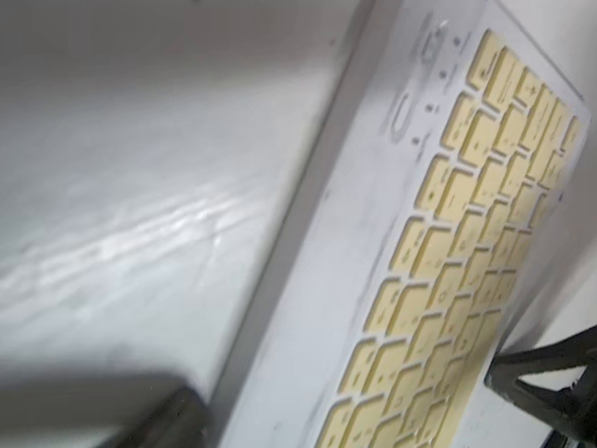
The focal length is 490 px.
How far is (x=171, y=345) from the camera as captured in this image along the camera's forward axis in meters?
0.101

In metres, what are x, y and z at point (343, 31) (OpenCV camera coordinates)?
(0.008, -0.034, 0.090)

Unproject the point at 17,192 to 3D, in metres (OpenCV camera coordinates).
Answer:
(-0.033, -0.005, 0.073)

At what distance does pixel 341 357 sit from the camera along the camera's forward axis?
13.7 cm

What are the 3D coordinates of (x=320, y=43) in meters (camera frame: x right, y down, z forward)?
(0.004, -0.031, 0.088)

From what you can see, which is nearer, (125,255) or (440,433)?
(125,255)

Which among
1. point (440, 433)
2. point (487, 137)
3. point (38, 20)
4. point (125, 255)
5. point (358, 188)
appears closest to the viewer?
point (38, 20)

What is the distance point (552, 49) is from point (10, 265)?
152 mm

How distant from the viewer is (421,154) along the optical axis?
12.2 centimetres

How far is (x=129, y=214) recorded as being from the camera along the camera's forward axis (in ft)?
0.274

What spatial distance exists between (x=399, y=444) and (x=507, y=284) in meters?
0.072

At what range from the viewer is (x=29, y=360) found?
0.085m

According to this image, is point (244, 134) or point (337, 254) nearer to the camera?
point (244, 134)

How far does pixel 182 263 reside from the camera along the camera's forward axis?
9.4 cm

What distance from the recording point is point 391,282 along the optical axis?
5.45 inches

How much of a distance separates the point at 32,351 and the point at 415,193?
0.082 m

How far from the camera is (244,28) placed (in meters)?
0.079

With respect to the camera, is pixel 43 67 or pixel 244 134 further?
pixel 244 134

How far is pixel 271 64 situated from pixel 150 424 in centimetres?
5.9

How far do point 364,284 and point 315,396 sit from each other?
0.095 ft

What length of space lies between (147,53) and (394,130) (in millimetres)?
58

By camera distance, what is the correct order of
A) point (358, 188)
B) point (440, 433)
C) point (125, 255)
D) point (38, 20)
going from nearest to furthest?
1. point (38, 20)
2. point (125, 255)
3. point (358, 188)
4. point (440, 433)

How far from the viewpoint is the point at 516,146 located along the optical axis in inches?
6.09
